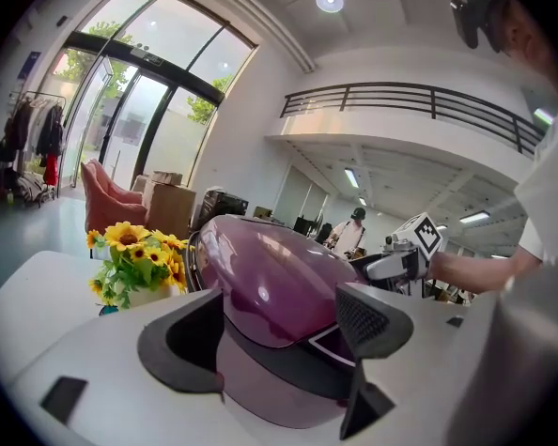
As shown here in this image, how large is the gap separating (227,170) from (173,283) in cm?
297.5

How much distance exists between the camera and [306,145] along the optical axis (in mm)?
3284

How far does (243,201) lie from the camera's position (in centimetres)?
230.5

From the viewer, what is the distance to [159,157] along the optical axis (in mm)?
1954

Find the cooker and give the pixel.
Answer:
(266, 279)

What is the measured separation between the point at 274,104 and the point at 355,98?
1881 mm

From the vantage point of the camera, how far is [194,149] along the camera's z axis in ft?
7.725

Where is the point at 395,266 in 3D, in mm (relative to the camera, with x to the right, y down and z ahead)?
(179, 68, 177)

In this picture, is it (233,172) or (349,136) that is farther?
(233,172)

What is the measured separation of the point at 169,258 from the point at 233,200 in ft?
6.745

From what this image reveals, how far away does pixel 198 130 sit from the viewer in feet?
7.354

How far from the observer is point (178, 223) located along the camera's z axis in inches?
61.54

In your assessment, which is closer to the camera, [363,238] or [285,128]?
[363,238]

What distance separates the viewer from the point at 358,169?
324.7cm

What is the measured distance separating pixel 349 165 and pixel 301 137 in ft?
5.273

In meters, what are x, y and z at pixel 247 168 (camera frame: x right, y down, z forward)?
(-0.722, -1.242, 3.067)

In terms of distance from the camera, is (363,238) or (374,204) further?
(374,204)

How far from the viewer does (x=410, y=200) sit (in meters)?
3.422
